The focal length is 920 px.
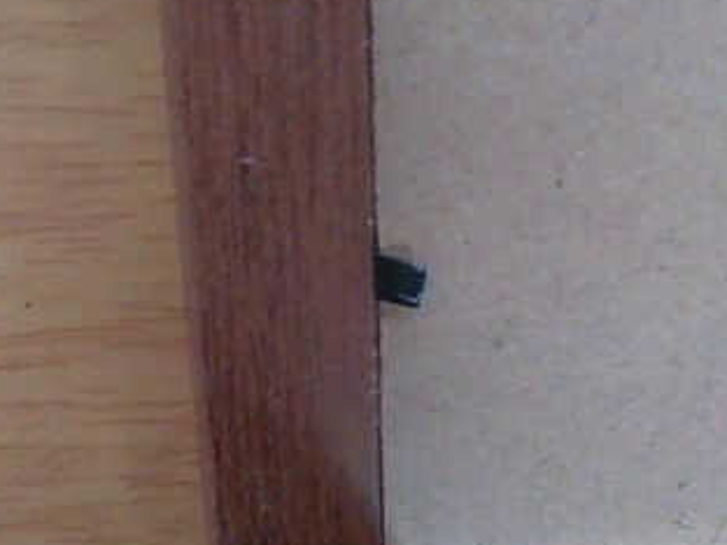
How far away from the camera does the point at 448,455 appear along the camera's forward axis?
92 millimetres

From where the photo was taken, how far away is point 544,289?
0.09 metres

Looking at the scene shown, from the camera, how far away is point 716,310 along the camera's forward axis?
0.315ft

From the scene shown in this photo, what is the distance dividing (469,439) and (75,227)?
44 millimetres

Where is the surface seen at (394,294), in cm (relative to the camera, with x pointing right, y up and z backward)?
(0.3, -0.2, -8.6)

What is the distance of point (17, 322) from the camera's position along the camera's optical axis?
0.276ft

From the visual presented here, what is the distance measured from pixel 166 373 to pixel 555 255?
0.04 meters

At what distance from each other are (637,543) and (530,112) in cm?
4.8

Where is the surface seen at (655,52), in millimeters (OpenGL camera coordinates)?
(27, 20, -89)

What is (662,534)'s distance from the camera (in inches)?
3.95

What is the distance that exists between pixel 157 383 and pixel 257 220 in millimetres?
24

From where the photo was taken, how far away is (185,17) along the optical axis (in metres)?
0.07

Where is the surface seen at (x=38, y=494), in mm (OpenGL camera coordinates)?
(-33, -22, -88)

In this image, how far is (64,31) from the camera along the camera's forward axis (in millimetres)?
80

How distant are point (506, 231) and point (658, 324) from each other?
0.064ft

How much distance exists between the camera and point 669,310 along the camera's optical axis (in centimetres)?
9.5

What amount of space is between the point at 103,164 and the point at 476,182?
1.36 inches

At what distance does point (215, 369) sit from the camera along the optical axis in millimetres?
76
